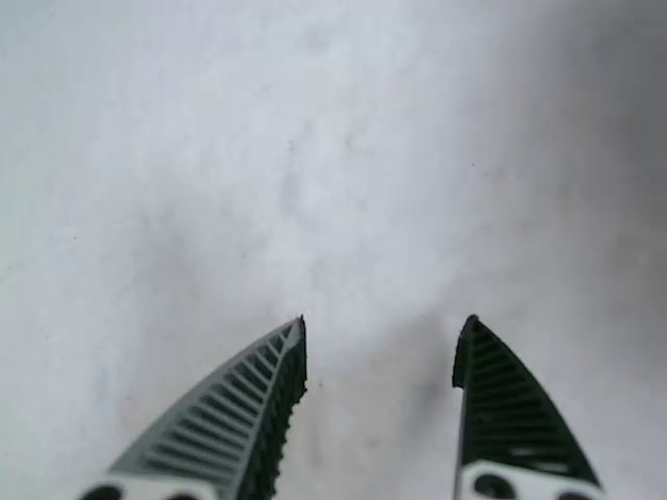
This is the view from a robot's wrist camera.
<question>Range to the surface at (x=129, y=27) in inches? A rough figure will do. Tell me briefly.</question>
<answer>Maybe 8 inches.</answer>
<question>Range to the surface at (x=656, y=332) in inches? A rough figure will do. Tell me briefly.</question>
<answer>Maybe 5 inches.</answer>
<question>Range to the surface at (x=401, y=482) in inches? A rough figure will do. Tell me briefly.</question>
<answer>Maybe 5 inches.</answer>
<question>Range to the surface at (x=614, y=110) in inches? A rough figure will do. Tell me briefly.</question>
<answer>Maybe 5 inches.</answer>
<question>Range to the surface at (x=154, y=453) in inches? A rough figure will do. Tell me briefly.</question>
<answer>Maybe 3 inches.</answer>
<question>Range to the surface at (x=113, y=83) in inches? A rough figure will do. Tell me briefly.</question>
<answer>Maybe 8 inches.</answer>
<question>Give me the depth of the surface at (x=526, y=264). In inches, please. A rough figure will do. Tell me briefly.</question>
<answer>I'd estimate 5 inches.</answer>
